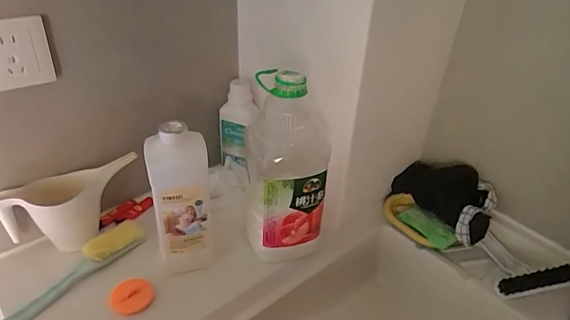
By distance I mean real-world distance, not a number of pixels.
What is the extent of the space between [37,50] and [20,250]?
30.8cm

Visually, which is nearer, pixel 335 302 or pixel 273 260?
pixel 273 260

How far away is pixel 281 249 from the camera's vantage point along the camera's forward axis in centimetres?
63.5

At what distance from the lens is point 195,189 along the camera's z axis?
53.6 cm

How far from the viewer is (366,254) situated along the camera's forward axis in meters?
0.72

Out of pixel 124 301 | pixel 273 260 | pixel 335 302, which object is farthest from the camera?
pixel 335 302

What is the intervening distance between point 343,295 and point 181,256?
0.29m

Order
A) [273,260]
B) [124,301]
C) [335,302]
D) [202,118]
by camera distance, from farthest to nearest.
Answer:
[202,118], [335,302], [273,260], [124,301]

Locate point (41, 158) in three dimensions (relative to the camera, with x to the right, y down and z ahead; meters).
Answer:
(-0.355, -0.003, 0.602)

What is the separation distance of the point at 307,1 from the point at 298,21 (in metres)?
0.04

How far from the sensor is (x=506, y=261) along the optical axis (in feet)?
2.18

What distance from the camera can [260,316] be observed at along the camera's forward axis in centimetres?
58.8

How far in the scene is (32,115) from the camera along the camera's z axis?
57.4 centimetres

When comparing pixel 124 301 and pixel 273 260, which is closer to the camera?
pixel 124 301

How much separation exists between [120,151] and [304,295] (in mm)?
356

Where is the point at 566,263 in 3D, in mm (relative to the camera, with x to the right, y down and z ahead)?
(424, 156, 621)

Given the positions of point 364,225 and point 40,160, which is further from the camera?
point 364,225

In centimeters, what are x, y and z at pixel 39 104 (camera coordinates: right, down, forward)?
(-33.8, -7.7, 56.7)

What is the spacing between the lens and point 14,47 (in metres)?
0.51

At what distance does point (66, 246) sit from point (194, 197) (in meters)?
0.26

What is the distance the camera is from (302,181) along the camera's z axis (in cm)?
55.9

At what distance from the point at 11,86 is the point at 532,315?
794 millimetres

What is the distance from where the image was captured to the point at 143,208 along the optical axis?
72.9 centimetres
